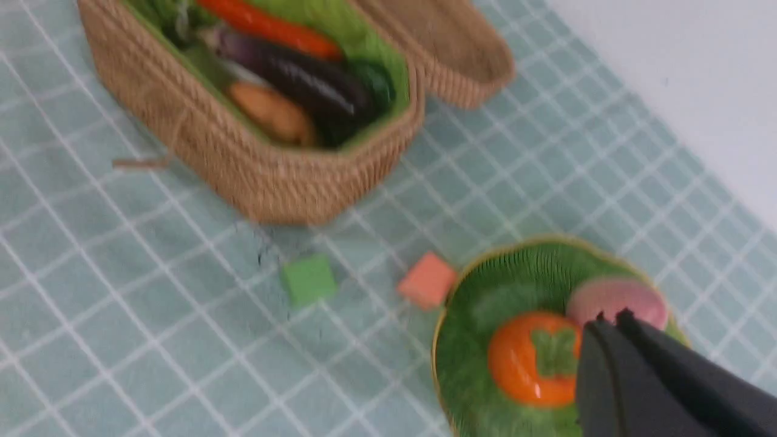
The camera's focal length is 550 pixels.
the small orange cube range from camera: 456 mm
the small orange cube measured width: 37 mm
